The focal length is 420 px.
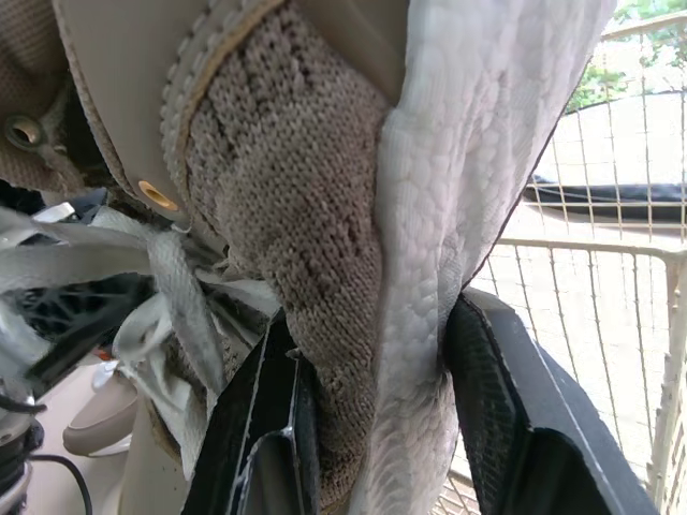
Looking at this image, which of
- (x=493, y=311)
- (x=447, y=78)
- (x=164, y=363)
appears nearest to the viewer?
(x=447, y=78)

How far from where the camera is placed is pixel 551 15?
0.07 meters

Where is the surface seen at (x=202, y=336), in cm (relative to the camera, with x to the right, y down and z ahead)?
(-3.2, 1.7, 9.3)

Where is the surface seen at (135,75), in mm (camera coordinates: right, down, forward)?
(-32, -29, 65)

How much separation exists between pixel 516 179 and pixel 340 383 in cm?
5.2

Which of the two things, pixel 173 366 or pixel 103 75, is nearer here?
pixel 103 75

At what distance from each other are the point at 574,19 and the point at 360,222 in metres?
0.06

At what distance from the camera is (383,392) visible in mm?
79

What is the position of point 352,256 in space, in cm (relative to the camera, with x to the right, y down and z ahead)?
(0.1, 0.0, 6.3)

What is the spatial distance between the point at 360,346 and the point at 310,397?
0.51 inches

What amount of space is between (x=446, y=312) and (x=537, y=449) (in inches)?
1.18

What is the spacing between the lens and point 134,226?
0.367 feet

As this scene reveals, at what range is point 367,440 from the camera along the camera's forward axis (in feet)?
0.27

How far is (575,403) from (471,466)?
0.087ft

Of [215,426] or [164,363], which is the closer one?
[215,426]

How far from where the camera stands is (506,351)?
2.71 inches

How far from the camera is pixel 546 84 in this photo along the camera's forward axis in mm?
74

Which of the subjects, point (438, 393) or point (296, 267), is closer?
point (296, 267)

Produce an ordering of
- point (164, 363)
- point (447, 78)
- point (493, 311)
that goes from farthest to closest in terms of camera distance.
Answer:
point (164, 363) > point (493, 311) > point (447, 78)

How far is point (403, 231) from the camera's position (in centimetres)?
6.2

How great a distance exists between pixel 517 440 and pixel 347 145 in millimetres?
49

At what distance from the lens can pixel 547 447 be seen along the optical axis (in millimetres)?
59

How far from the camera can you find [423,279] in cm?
7.0
